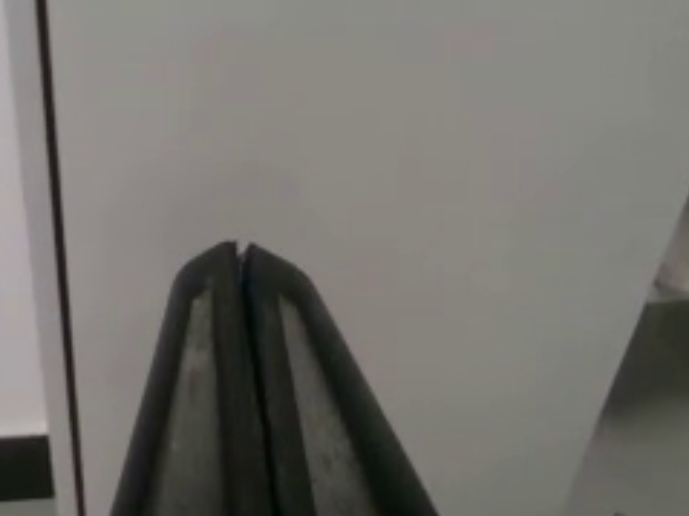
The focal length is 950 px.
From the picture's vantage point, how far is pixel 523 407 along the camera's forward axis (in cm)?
44.9

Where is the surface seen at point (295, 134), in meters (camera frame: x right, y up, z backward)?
(-0.018, 0.041, -0.322)

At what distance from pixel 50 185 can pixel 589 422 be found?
291 millimetres

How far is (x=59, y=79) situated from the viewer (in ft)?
0.92

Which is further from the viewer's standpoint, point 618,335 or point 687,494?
point 687,494

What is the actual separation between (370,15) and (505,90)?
0.06 metres

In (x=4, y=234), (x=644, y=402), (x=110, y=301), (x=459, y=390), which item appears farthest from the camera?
(x=644, y=402)

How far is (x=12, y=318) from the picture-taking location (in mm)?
667

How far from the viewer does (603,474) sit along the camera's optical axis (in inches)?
28.12

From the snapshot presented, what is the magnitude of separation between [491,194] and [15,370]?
46.7cm

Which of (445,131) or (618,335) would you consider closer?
(445,131)

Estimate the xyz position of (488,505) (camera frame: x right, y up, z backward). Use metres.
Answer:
(0.071, -0.126, -0.488)

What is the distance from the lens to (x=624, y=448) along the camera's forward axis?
739mm

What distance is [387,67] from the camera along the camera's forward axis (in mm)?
320

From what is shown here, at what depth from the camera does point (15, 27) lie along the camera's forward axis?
264 mm

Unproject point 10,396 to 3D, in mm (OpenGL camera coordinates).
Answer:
(-267, -111, -715)

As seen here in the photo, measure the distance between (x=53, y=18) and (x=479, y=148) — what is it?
15.9 centimetres

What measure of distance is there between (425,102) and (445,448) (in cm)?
18.5

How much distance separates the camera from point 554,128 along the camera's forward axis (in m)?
0.36

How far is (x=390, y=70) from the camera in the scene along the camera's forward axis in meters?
0.32

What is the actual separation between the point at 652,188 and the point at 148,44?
0.21 metres

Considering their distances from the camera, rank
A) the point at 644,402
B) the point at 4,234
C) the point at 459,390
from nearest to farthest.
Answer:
1. the point at 459,390
2. the point at 4,234
3. the point at 644,402
